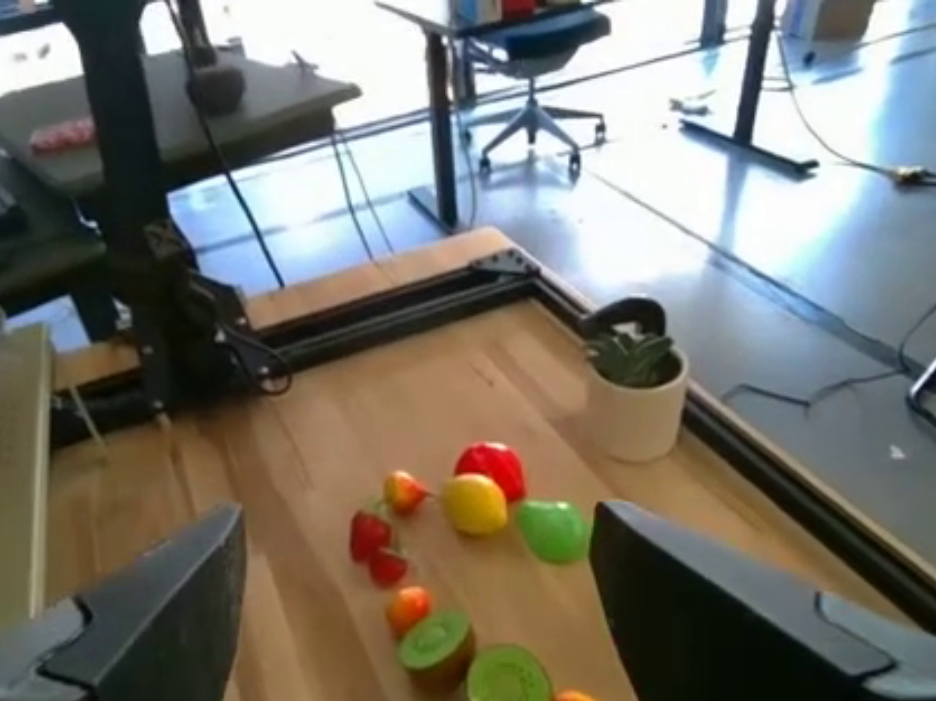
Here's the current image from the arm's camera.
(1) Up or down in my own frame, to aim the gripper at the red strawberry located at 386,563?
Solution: down
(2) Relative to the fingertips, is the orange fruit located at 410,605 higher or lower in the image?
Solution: lower
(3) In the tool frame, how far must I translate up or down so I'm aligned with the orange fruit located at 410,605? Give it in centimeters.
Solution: 23.8 centimeters down
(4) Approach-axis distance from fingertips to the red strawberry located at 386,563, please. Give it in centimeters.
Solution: 35.5 centimeters
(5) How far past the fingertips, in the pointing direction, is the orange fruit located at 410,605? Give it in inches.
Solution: 12.0 inches
